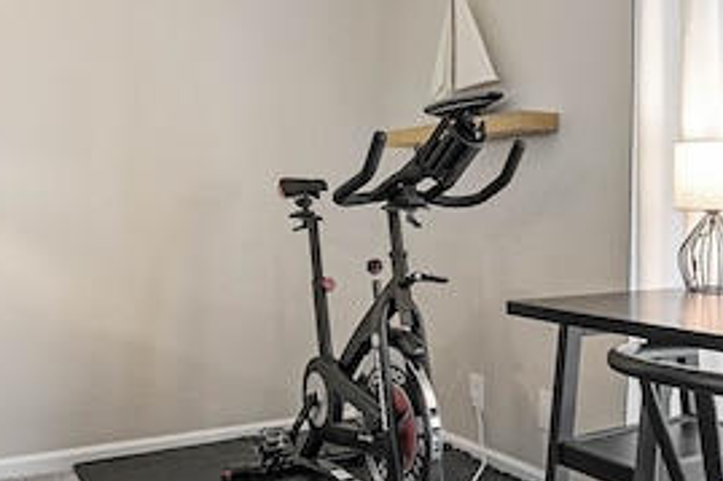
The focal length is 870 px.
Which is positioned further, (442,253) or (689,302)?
(442,253)

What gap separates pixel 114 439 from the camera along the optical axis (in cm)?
368

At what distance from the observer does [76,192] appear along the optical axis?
3602 millimetres

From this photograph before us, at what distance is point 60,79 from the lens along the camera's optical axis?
356 cm

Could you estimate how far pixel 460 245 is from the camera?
357cm

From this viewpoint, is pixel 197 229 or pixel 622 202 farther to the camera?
pixel 197 229

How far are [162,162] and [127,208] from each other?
23 centimetres

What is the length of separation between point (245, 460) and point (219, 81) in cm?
157

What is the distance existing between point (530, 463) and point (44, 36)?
2448 millimetres

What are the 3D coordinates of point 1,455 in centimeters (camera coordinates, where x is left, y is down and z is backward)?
(132, 80, -349)

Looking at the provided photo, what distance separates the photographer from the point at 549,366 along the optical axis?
10.0 ft

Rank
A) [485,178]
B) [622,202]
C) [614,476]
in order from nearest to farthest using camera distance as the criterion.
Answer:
[614,476]
[622,202]
[485,178]

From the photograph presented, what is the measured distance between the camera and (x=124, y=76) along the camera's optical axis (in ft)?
12.0

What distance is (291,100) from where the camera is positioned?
397cm

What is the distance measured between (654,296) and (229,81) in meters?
2.35

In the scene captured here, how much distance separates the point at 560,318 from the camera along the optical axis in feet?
5.95

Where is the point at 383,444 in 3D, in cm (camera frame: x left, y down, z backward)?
(-8, 62, -268)

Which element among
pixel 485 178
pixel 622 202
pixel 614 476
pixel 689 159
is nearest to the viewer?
pixel 614 476

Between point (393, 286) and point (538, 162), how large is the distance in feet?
2.55

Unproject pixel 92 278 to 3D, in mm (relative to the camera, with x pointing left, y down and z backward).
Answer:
(1040, 146, -3641)

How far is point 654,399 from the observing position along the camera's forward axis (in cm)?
131

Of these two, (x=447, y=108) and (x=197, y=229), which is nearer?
(x=447, y=108)

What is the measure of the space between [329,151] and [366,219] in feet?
1.17
